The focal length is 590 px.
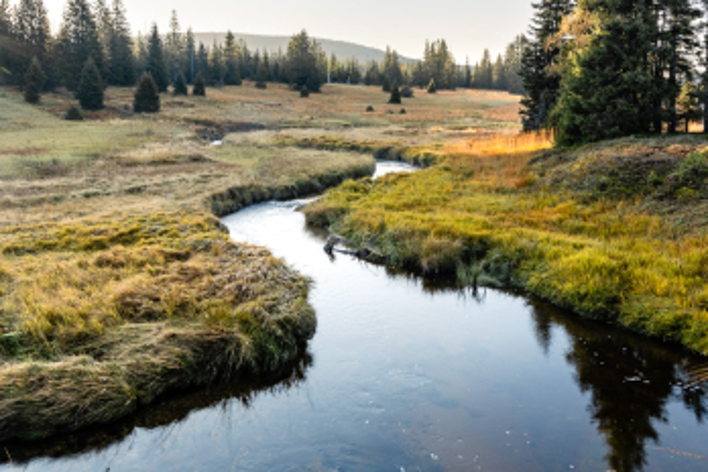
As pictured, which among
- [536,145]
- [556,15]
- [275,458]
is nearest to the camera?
[275,458]

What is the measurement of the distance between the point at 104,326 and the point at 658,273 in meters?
11.7

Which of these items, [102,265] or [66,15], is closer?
[102,265]

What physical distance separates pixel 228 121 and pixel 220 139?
11.0 m

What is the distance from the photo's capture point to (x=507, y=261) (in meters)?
16.7

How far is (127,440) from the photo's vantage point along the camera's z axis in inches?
310

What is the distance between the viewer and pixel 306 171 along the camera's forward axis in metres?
31.1

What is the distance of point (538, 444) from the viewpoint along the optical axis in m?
8.51

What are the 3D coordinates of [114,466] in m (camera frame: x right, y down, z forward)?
(-3.16, 3.05, 7.25)

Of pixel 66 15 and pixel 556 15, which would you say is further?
pixel 66 15

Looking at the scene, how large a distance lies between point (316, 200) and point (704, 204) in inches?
523

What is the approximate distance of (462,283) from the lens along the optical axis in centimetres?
1610

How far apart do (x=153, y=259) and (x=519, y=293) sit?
9.19 meters

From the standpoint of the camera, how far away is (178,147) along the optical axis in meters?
38.7

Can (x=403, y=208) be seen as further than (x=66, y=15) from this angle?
No

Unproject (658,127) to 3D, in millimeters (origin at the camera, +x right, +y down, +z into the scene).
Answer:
(14501, -5243, 32424)

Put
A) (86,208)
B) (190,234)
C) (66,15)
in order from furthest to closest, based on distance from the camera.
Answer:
(66,15), (86,208), (190,234)

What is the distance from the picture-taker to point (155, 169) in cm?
3063

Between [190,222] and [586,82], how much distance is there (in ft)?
69.8

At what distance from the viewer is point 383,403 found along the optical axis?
9409 mm

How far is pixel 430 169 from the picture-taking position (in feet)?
100

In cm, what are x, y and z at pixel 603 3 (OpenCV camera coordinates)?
(1160, -1115, 3168)

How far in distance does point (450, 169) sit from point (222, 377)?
22247mm
